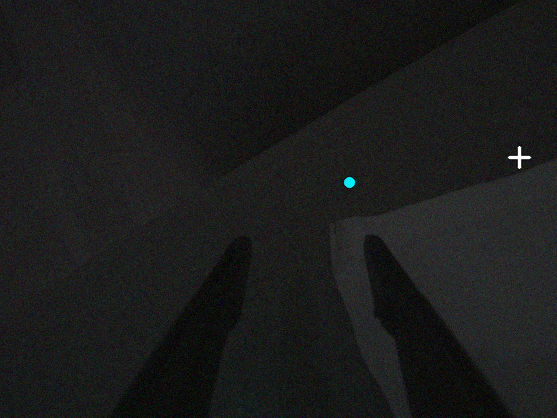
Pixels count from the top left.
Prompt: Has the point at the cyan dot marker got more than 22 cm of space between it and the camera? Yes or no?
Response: no

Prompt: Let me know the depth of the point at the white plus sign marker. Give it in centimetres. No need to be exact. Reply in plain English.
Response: Relative to the camera, the point at the white plus sign marker sits at a depth of 13 cm.

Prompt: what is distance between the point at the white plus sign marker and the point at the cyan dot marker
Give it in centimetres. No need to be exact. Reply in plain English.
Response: Taking depth into account, the point at the white plus sign marker and the point at the cyan dot marker are 8 cm apart.

